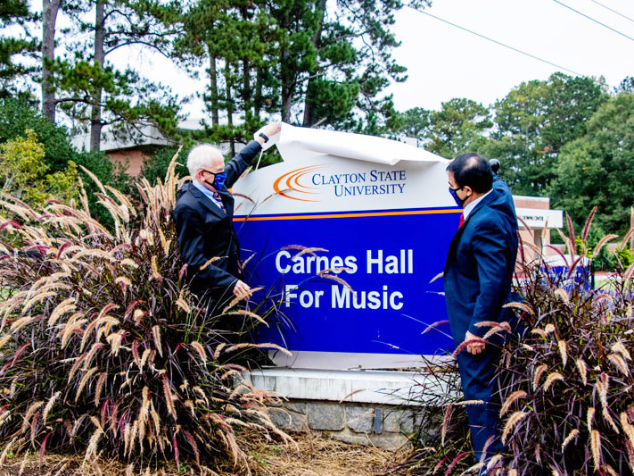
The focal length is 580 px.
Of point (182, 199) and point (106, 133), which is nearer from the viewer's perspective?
point (182, 199)

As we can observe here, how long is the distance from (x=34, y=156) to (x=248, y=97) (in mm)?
8881

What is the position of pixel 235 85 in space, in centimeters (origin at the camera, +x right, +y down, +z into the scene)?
(-319, -600, 2291)

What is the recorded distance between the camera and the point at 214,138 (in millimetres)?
20621

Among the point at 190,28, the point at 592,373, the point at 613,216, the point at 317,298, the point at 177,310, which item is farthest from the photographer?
the point at 613,216

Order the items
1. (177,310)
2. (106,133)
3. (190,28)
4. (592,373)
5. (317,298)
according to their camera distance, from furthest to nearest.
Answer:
(106,133)
(190,28)
(317,298)
(177,310)
(592,373)

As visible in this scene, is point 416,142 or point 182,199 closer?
point 182,199

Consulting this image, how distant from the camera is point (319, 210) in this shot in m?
4.45

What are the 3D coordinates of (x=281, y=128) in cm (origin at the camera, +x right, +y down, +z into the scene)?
(-29, -89, 472)

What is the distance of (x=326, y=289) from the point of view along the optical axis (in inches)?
173

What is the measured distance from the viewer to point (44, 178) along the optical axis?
19.2 metres

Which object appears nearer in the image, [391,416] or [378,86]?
[391,416]

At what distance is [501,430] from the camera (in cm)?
298

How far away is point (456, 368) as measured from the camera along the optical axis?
3460 millimetres

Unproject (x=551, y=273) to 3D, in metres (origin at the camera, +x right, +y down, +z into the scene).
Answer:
(1.38, 0.21, 3.47)

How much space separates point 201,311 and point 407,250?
1.54m

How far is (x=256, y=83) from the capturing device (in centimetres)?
2306

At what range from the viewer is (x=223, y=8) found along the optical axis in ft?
72.5

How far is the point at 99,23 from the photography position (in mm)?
23001

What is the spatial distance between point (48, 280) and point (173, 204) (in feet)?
3.28

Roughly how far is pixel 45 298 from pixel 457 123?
7853cm

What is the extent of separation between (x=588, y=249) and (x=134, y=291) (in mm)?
2814

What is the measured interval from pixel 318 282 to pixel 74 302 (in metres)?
1.74
